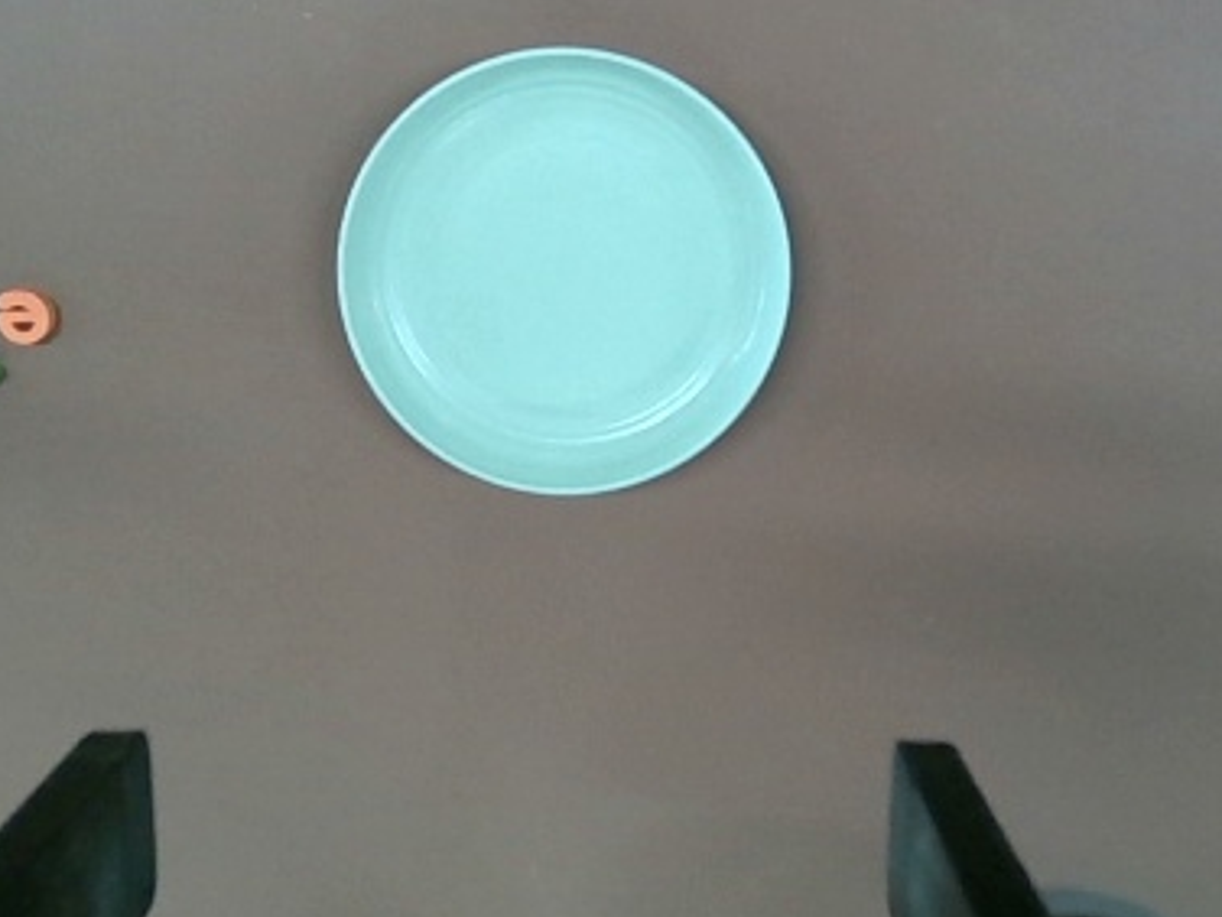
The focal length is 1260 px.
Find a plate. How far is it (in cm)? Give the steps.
Location: (560, 232)
Edges: (339, 269), (788, 269)
Size in pixels = 788 − 339 = 449 px
Real size ≈ 19.7 cm
Distance from the camera = focal length × real size / size in pixels = 1260 × 19.7 / 449 = 55.3 cm
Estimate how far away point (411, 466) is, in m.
0.597
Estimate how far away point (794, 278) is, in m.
0.573
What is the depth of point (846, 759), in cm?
61.9
